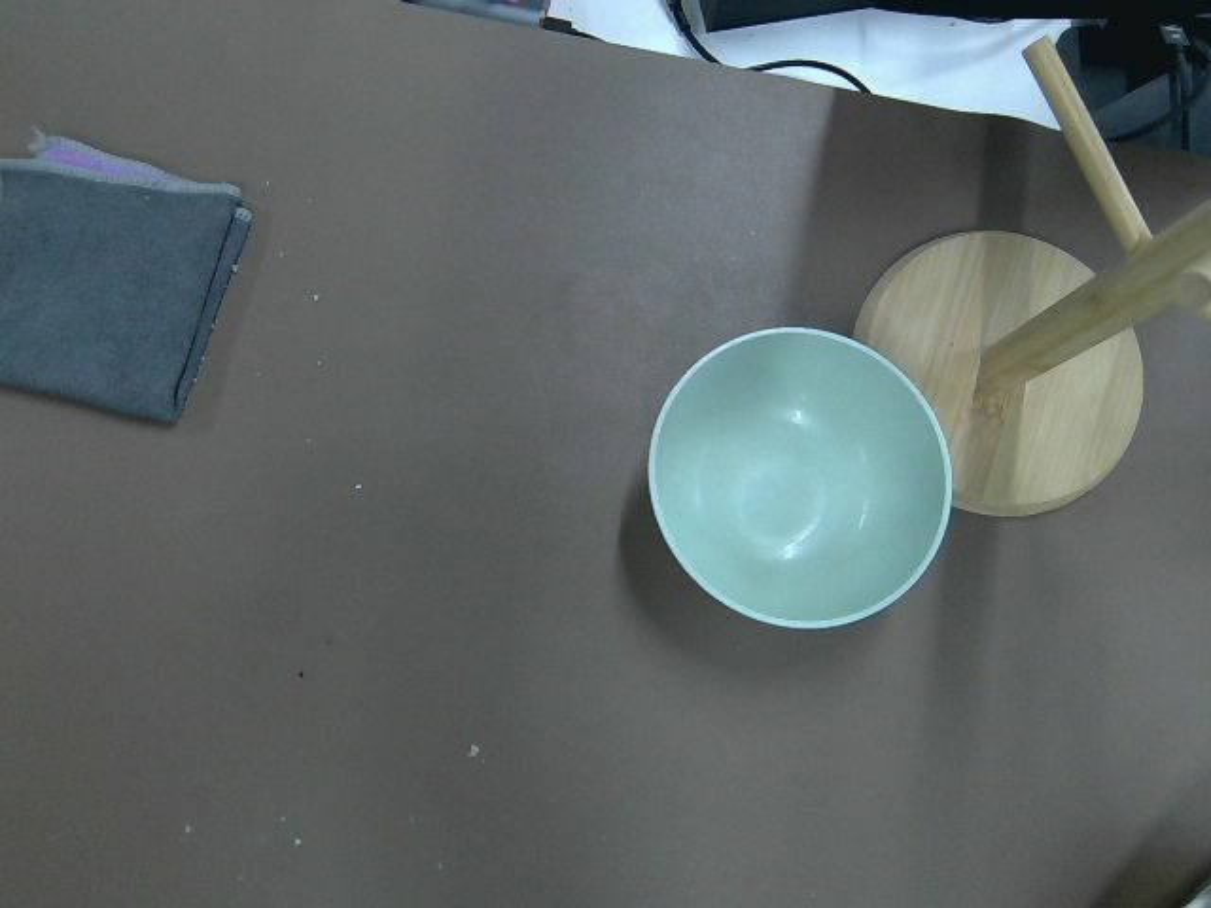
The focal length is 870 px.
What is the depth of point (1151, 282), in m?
0.31
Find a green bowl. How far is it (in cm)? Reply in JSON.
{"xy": [801, 462], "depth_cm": 43.2}
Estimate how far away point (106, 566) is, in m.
0.42
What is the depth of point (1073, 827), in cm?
41.5
